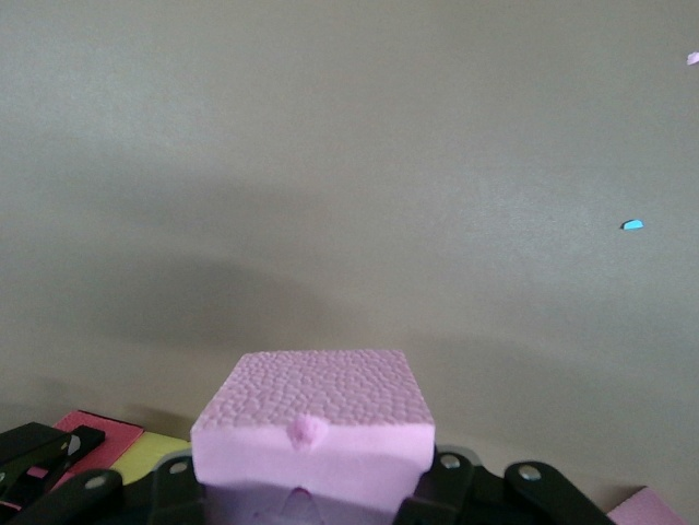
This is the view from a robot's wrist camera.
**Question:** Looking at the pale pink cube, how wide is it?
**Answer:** 62 millimetres

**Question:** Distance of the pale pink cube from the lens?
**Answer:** 106 millimetres

